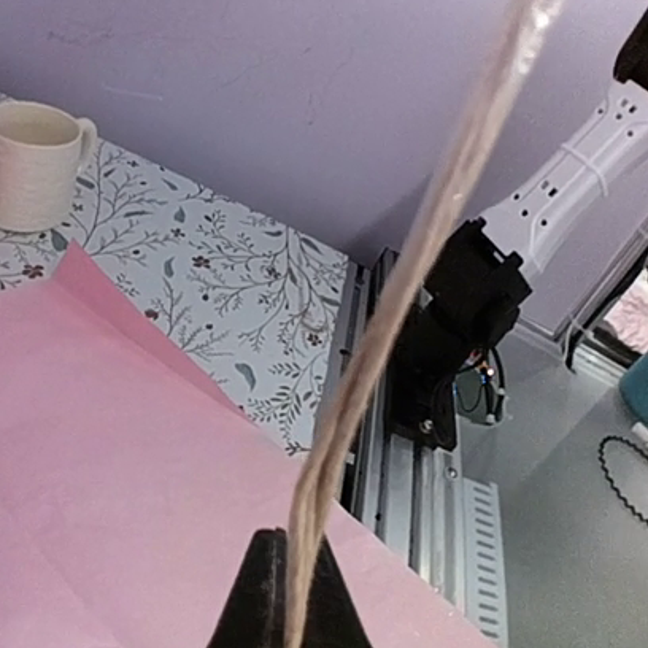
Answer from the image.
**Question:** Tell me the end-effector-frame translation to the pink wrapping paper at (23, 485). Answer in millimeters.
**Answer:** 150 mm left; 135 mm down; 127 mm forward

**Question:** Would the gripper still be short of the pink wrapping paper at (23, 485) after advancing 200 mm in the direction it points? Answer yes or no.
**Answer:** No

